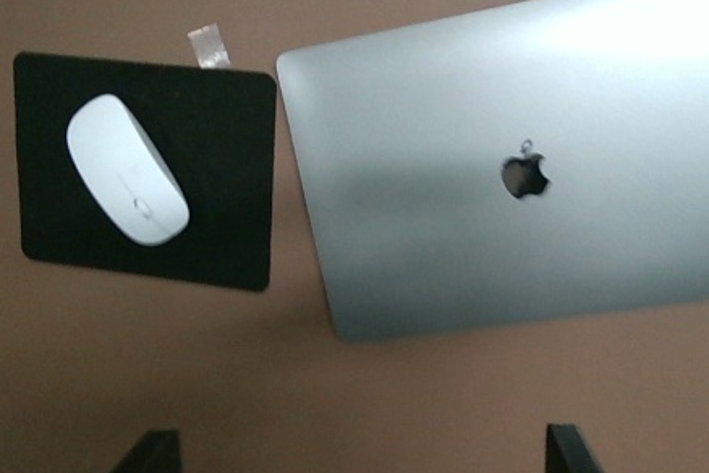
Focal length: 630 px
Up or down in image to aim the gripper at the laptop - Up.
end effector to the laptop axial - 25.7 cm.
the laptop sideways correction - 10.3 cm right.
